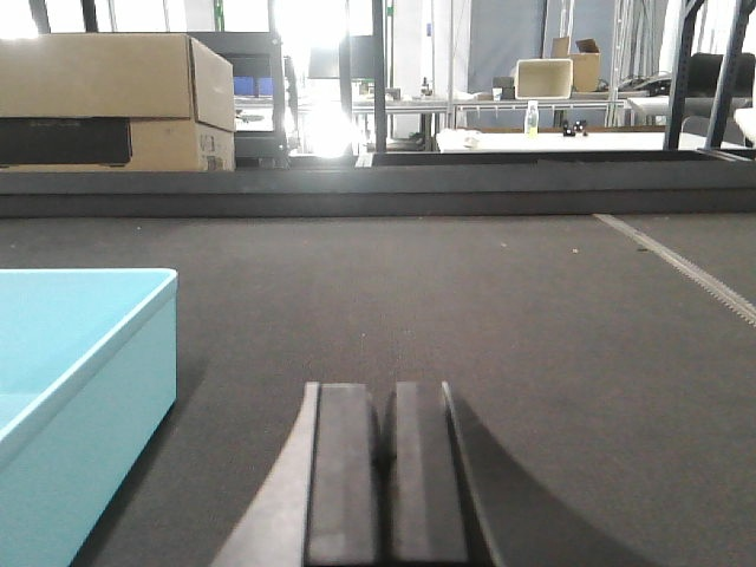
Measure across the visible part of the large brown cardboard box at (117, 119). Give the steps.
Real size: about 21.7 cm
Endpoints: (117, 33), (117, 170)
Size in pixels = 170 - 33 = 137 px
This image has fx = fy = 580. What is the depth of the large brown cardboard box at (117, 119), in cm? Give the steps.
Depth = focal length * real size / size in pixels = 580 * 21.7 / 137 = 91.9 cm
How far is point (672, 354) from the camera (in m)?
0.508
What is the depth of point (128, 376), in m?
0.355
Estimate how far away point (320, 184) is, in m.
0.968
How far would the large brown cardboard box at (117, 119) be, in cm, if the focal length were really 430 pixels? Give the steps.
Depth = focal length * real size / size in pixels = 430 * 21.7 / 137 = 68.1 cm
